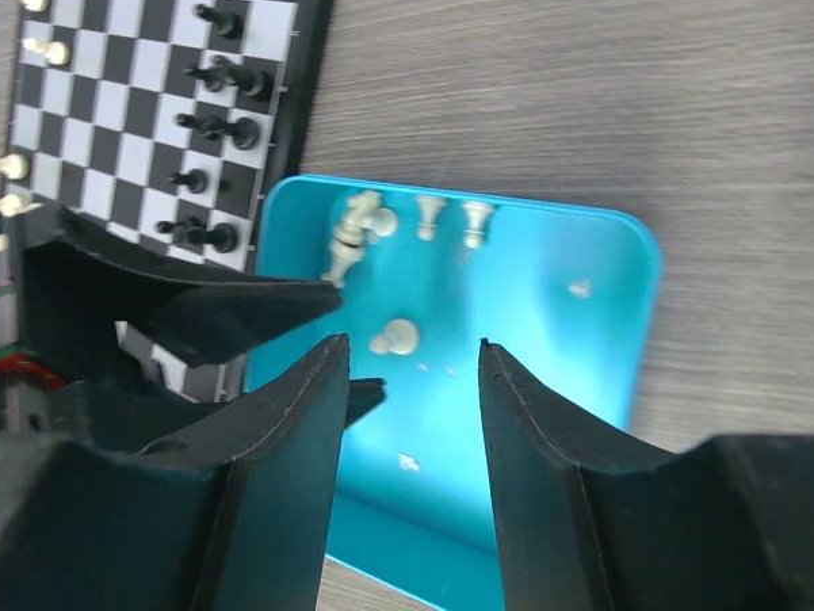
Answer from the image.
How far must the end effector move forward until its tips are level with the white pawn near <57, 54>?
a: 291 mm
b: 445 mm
a
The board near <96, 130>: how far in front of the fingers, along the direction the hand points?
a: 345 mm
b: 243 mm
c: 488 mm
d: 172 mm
b
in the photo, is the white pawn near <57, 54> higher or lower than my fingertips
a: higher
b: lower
a
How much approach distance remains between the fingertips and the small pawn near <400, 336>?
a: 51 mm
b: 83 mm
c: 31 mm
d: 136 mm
b
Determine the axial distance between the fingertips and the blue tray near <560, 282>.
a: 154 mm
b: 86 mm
b
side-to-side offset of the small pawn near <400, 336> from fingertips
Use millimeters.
Left 10 mm
